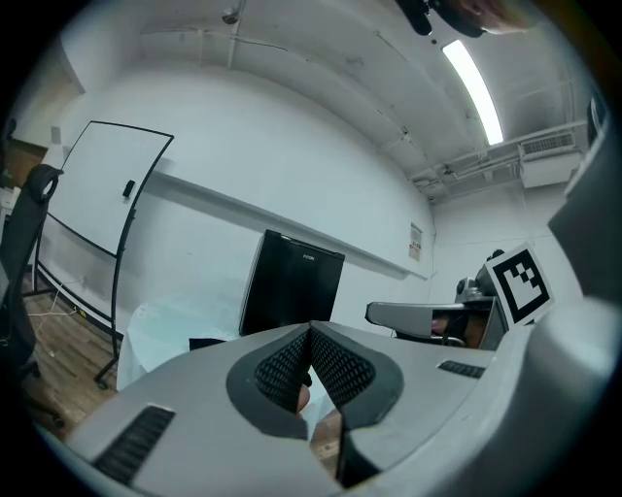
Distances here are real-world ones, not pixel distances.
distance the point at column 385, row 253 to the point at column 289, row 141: 1.59 meters
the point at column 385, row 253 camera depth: 1.63 meters
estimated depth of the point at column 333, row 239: 1.36 meters
